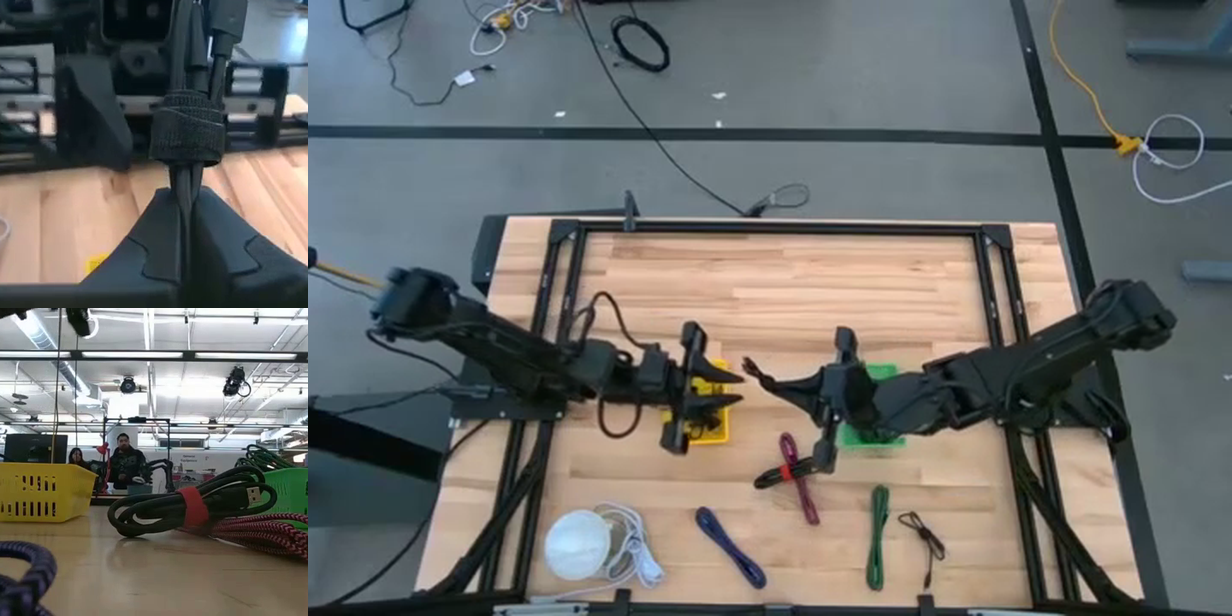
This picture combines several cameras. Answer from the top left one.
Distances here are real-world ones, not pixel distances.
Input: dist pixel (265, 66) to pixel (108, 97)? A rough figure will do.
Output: approx 10 cm
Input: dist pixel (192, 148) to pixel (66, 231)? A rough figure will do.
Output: approx 44 cm
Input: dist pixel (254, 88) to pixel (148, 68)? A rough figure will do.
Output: approx 7 cm
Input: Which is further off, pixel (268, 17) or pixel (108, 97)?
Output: Pixel (268, 17), I'd say.
